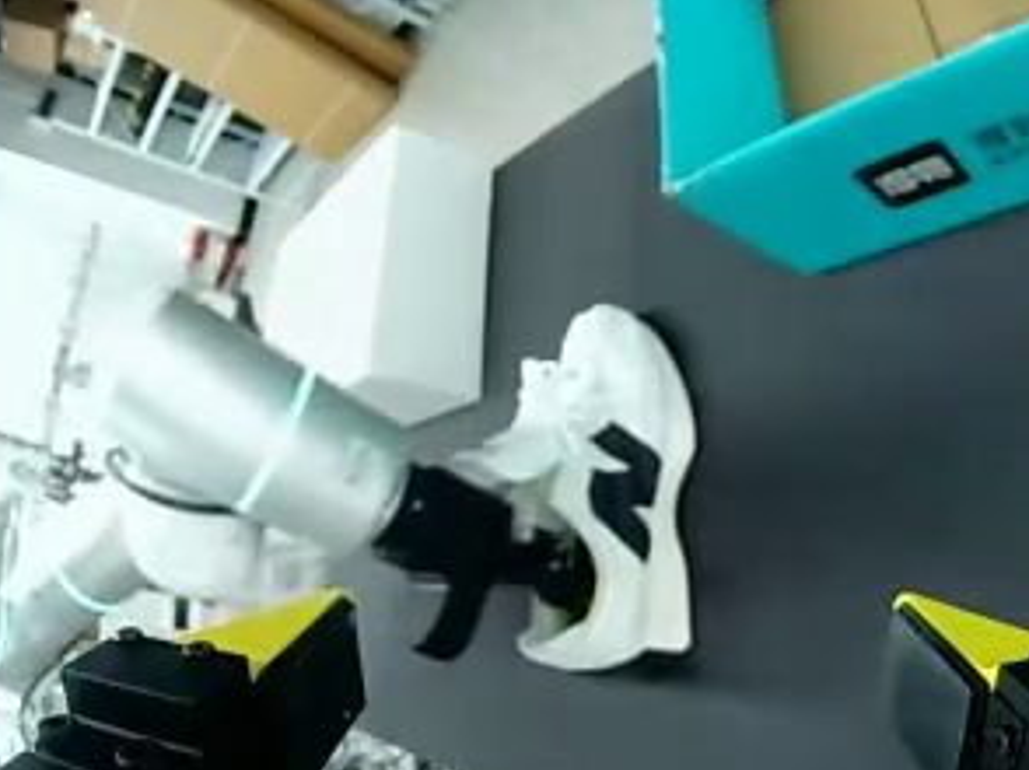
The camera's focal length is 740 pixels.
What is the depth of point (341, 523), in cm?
39.8
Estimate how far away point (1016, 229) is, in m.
0.42
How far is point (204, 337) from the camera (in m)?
0.36
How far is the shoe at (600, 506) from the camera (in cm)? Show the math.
Actual size ≈ 22.7 cm
Edge pixels: (555, 363), (645, 650)
Size in the image = √((645 - 555)² + (650 - 363)²) = 301 px
Depth = focal length · actual size / size in the image = 740 · 22.7 / 301 = 55.8 cm
